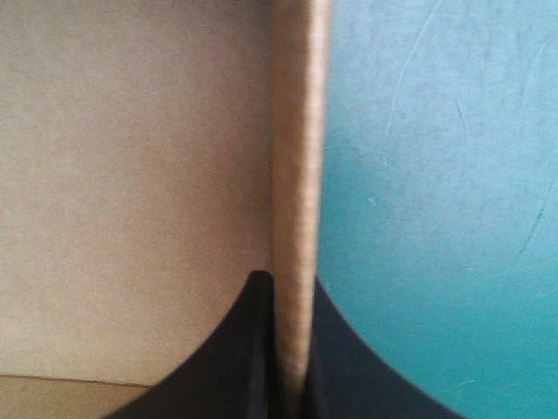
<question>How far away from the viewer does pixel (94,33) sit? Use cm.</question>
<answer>15.9 centimetres</answer>
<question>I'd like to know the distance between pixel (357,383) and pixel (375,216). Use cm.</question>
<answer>11.4 centimetres</answer>
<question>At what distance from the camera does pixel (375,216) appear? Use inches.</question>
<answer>7.0 inches</answer>
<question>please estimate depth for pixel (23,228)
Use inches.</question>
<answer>7.1 inches</answer>
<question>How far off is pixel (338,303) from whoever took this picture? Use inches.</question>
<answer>7.4 inches</answer>
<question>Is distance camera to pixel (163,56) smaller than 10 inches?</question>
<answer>Yes</answer>
